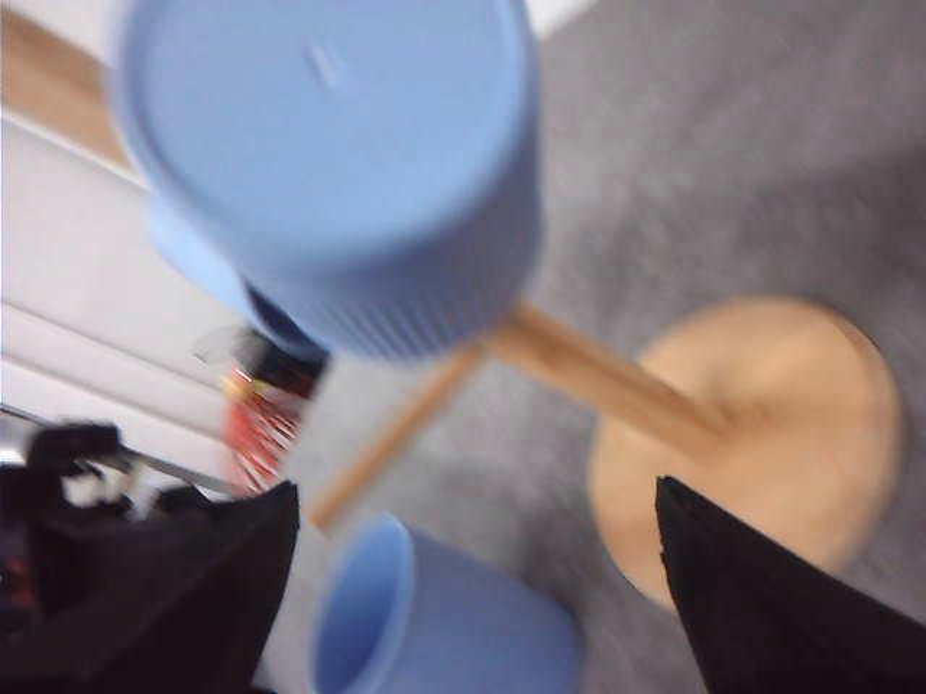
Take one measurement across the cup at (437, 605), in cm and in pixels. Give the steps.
Real span: about 11.4 cm
Edges: (323, 605), (556, 605)
Apparent span = 556 - 323 = 233 px
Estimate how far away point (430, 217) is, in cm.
12.2
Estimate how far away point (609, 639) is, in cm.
30.6
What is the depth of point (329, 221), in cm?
12.3
